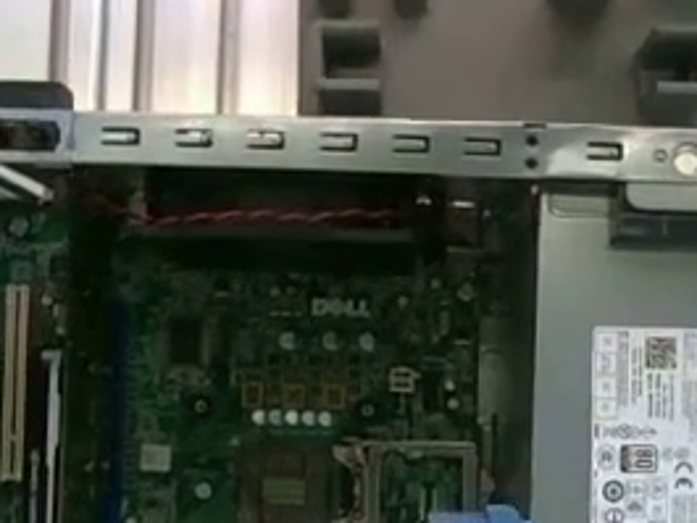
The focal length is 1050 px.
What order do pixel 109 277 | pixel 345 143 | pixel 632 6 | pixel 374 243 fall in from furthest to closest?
pixel 632 6 → pixel 109 277 → pixel 374 243 → pixel 345 143

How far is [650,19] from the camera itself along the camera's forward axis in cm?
49.6

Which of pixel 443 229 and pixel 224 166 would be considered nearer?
pixel 224 166

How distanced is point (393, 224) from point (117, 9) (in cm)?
24.2

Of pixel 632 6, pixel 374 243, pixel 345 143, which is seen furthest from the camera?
pixel 632 6

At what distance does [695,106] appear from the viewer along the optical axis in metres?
0.472

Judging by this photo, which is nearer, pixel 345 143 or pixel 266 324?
pixel 345 143

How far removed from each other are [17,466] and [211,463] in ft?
0.273

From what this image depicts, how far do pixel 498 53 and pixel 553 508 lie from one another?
0.249 meters

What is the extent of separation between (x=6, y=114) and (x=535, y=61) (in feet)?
0.845

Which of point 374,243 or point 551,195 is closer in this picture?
point 551,195

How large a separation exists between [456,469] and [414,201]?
164 millimetres

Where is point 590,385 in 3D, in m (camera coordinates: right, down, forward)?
(0.078, 0.040, 0.327)

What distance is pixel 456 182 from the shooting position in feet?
1.102

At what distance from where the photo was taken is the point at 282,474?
466mm

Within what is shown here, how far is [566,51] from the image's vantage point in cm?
49.7

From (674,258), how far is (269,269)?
0.588ft

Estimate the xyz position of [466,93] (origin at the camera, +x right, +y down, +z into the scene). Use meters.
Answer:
(0.056, -0.078, 0.498)

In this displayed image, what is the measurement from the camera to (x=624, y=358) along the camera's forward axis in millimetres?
327

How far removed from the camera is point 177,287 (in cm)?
48.2

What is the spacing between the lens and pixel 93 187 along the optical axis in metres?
0.377

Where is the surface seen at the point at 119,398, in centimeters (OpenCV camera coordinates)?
(-10.0, 6.1, 46.8)

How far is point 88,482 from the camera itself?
16.83 inches
